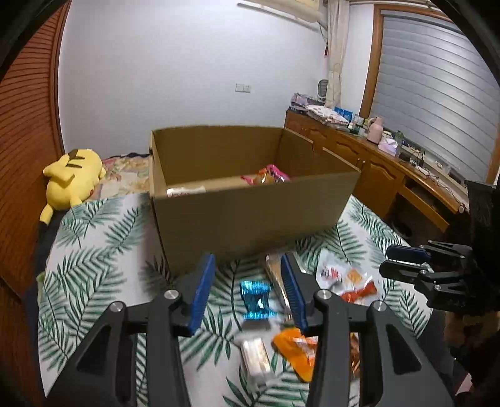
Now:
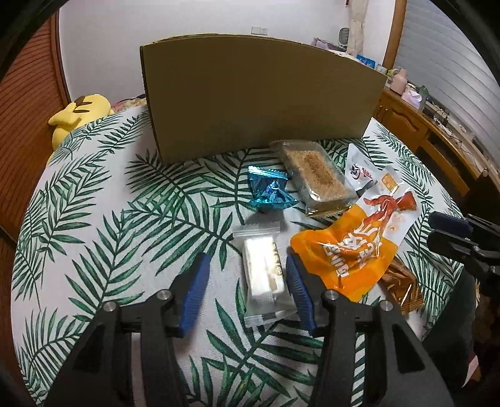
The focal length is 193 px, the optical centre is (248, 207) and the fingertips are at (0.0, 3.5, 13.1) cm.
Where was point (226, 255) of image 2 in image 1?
[230, 350]
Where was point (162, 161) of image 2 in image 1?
[170, 271]
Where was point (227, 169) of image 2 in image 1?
[223, 281]
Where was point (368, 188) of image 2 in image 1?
[334, 285]
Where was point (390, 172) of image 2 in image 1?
[356, 266]
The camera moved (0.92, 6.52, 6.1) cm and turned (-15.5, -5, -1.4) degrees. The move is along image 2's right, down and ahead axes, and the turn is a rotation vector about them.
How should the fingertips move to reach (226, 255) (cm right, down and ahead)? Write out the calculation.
Same point in image 1: (230, 350)
Lens distortion: too large to triangulate
Depth ≈ 13.2 cm
Right of the camera = (x − centre x) × depth / focal length = (226 − 248) × 13.2 / 193 = -1.5 cm
Down from the camera = (y − centre y) × depth / focal length = (255 − 207) × 13.2 / 193 = 3.3 cm
Offset = (right, down, depth) − fingertips = (-1.5, 3.3, 13.2) − (0.0, 3.5, 13.1) = (-1.5, -0.2, 0.1) cm
Would closing now pinch that exact spot? yes
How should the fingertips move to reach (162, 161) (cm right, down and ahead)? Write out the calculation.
Same point in image 1: (170, 271)
Lens distortion: too large to triangulate
Depth ≈ 17.7 cm
Right of the camera ≈ -8.7 cm
Down from the camera ≈ -4.7 cm
Offset = (right, down, depth) − fingertips = (-8.7, -4.7, 17.7) − (0.0, 3.5, 13.1) = (-8.7, -8.2, 4.6) cm
Would closing now pinch that exact spot? no
